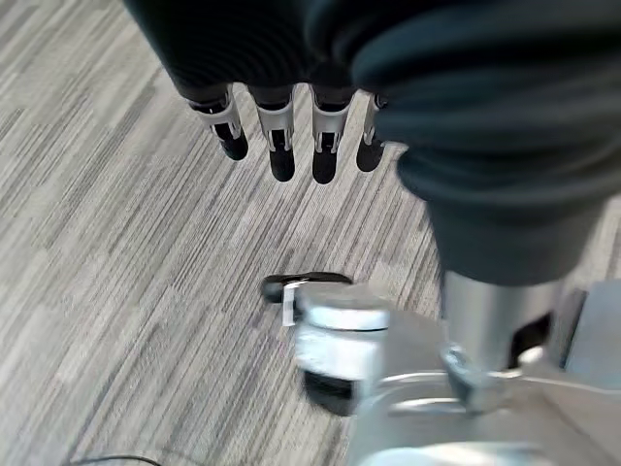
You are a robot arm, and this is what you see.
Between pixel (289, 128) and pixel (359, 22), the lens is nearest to pixel (359, 22).
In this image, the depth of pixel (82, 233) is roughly 61.4 centimeters.
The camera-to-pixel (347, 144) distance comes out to 66.8 centimeters.
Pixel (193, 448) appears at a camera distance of 53.9 centimeters.
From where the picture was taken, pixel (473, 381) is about 8.5 centimeters away.
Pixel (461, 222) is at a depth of 6.1 centimeters.
